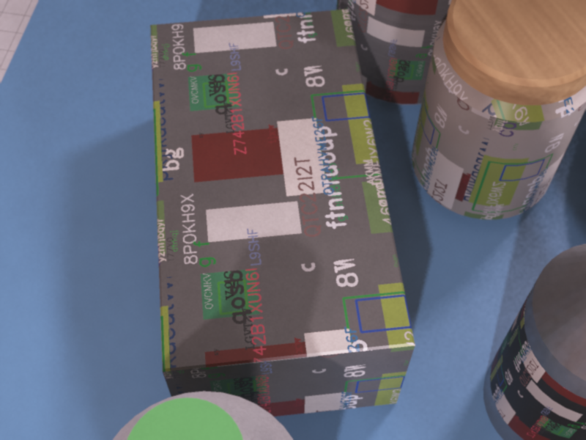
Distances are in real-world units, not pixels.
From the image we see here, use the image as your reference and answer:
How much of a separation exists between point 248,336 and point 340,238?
0.053 metres

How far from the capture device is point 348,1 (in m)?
0.402

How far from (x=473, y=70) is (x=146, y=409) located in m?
0.176

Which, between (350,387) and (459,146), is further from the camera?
(459,146)

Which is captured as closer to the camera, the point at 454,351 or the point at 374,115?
the point at 454,351

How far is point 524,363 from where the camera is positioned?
0.993 ft

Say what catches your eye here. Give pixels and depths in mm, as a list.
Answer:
- box (273, 217): 332 mm

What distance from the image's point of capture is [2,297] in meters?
0.385

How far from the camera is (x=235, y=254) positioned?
0.323m

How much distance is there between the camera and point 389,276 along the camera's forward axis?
319 mm

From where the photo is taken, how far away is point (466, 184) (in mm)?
380

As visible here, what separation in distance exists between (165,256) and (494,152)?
0.142 meters

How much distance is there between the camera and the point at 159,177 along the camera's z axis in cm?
34.1

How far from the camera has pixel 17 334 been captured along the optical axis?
1.233 feet

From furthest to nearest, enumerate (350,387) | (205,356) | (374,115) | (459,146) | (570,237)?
1. (374,115)
2. (570,237)
3. (459,146)
4. (350,387)
5. (205,356)

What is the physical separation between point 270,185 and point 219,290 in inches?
1.97

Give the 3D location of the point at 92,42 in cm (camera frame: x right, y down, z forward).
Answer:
(-10.9, -9.6, 46.3)

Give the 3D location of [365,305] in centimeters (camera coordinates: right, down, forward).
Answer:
(2.7, 3.1, 31.3)
